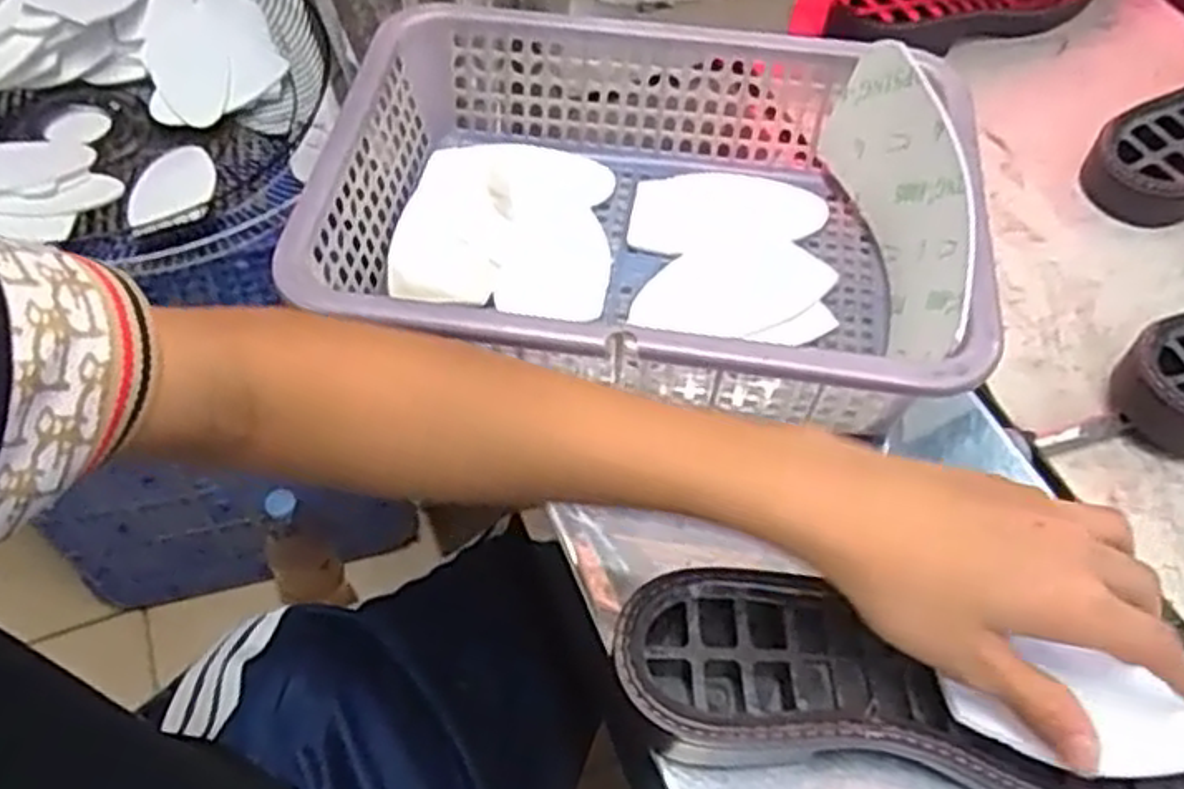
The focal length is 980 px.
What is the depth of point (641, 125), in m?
0.47
